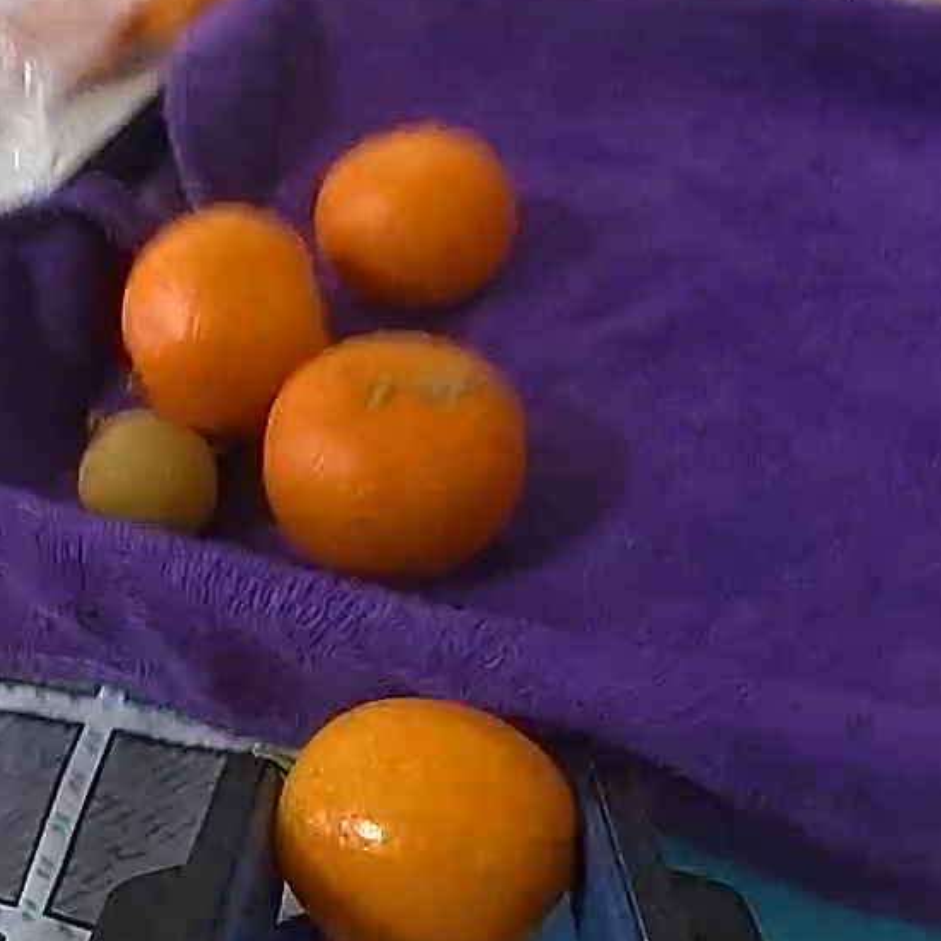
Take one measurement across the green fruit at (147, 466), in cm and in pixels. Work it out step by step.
True size ≈ 2.4 cm
Opposite edges: (85, 452), (218, 484)
Size in the image = √((218 − 85)² + (484 − 452)²) = 137 px
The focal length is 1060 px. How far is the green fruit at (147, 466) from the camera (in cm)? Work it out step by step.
Depth = focal length × true size ÷ size in the image = 1060 × 2.4 ÷ 137 = 18.6 cm
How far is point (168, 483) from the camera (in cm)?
17.2
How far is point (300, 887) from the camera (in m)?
0.106
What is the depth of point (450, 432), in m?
0.157
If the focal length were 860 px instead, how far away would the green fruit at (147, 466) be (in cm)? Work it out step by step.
Depth = focal length × true size ÷ size in the image = 860 × 2.4 ÷ 137 = 15.1 cm
